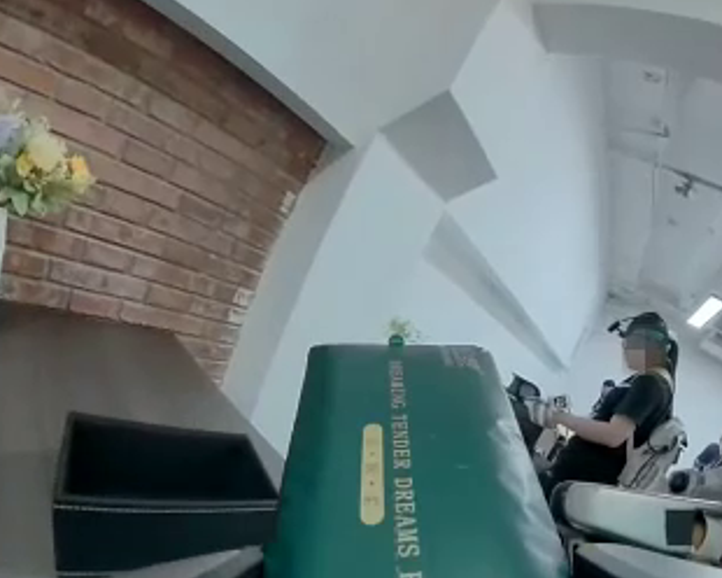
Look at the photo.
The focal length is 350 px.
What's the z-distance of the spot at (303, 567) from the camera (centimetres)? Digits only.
8.0
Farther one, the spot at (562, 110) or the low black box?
spot at (562, 110)
